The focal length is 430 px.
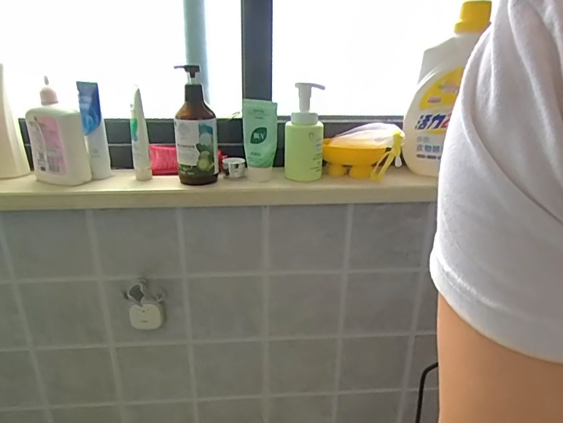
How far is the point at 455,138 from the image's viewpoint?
211mm

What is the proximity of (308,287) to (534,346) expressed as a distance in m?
0.624

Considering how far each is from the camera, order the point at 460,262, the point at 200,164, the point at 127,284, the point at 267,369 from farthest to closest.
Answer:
the point at 267,369 > the point at 127,284 > the point at 200,164 > the point at 460,262

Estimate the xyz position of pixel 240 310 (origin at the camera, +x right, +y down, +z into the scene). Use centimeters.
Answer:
(-7.8, 18.8, 82.2)

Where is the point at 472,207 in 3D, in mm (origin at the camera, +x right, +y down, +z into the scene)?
(89, -2, 201)

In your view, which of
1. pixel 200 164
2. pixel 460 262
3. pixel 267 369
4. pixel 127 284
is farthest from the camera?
pixel 267 369

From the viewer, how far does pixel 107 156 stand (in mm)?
735

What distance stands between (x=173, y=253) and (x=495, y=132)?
647mm

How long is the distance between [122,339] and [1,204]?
0.324 meters

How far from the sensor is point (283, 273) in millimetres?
795

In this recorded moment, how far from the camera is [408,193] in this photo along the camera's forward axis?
2.395 feet

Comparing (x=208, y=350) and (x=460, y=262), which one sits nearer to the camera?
(x=460, y=262)

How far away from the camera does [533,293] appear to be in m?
0.191

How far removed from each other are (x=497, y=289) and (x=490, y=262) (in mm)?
14

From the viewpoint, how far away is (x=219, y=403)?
35.32 inches

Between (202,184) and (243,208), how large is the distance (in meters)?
0.079

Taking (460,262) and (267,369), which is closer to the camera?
(460,262)

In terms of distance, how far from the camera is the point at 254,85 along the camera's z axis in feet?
2.761

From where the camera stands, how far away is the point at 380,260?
0.801 meters

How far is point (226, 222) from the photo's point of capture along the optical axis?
2.378 ft

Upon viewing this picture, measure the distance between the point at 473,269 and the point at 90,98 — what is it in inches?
25.57

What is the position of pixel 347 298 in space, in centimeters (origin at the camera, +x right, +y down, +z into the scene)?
(12.6, 16.6, 82.4)
